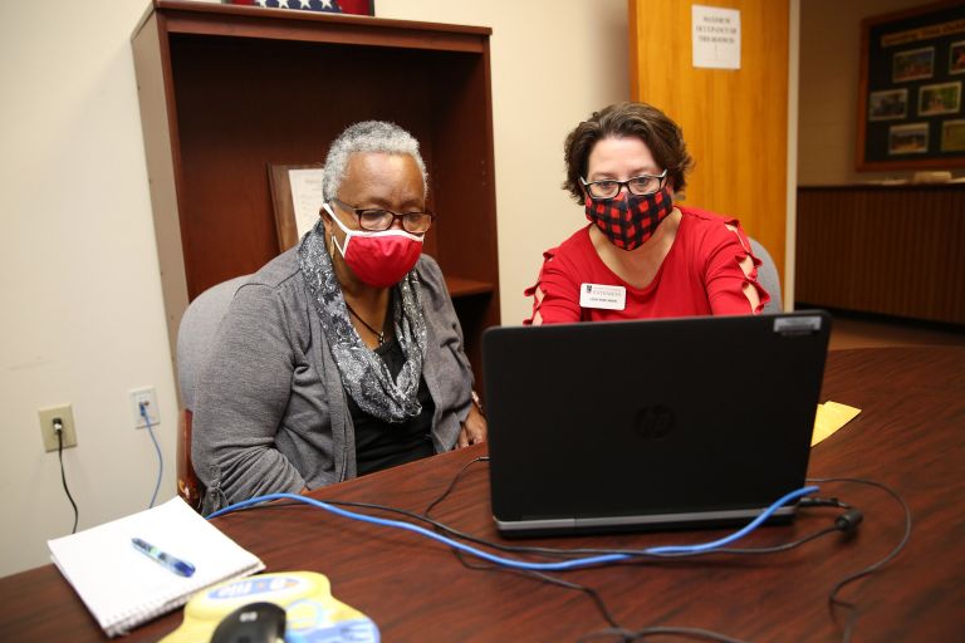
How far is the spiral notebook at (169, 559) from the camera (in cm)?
75.5
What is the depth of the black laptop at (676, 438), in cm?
73.8
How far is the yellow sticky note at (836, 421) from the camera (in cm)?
113.8
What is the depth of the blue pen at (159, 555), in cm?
74.8
